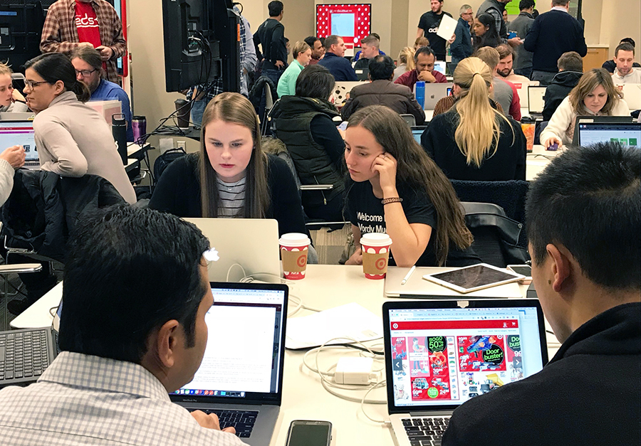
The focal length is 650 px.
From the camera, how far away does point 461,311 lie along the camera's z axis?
1452 mm

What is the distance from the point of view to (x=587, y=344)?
33.9 inches

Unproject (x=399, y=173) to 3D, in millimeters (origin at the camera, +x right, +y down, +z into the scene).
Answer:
(296, -188, 2463)

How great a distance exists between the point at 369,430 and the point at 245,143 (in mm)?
1354

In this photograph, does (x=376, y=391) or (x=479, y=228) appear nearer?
(x=376, y=391)

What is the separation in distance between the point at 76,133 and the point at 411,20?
32.3 feet

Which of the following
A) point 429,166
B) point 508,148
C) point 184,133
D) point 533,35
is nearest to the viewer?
point 429,166

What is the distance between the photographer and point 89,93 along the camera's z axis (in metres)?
3.73

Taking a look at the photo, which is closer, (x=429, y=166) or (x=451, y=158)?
(x=429, y=166)

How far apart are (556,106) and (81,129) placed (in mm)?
3978

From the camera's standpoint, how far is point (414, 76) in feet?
23.1

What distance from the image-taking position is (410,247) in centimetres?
235

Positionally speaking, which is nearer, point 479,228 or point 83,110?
point 479,228

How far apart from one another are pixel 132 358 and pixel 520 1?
10.3m

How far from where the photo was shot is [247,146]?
8.08 feet

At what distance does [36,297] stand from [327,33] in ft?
32.2

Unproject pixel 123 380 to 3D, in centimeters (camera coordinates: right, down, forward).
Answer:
(-27, 21, 88)

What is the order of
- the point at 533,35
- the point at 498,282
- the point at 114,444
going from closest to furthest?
the point at 114,444 < the point at 498,282 < the point at 533,35

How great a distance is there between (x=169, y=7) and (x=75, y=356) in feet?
6.83

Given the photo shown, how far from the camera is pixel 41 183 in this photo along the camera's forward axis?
295cm

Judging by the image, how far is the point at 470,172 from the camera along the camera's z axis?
3479 mm

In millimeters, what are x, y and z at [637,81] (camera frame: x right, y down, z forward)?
(3404, -1524, 7039)

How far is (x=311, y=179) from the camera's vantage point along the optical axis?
4.26m
